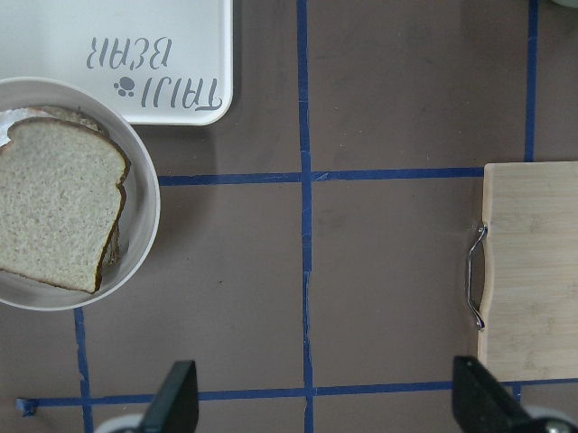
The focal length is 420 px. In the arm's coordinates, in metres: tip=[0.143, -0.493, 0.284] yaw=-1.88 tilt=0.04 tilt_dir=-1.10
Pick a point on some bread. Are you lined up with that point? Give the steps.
Bread: at (63, 171)
Spot straight below the gripper: (295, 254)
Error right in the image ~ -0.189 m
Error up in the image ~ 0.086 m
Image right, in the arm's axes = (cos(yaw), sin(yaw)) = (cos(-1.88), sin(-1.88)) = (-0.304, -0.953)
Image up, in the arm's axes = (-sin(yaw), cos(yaw)) = (0.953, -0.304)
Move = error right * image right + error up * image up = -0.189 * (-0.304, -0.953) + 0.086 * (0.953, -0.304) = (0.139, 0.154) m
Target = tip + move = (0.143, -0.493) + (0.139, 0.154) = (0.282, -0.339) m
Length of the move = sqrt(0.139**2 + 0.154**2) = 0.207 m
Lined up (within 0.02 m)? 0.207 >= 0.02, so no
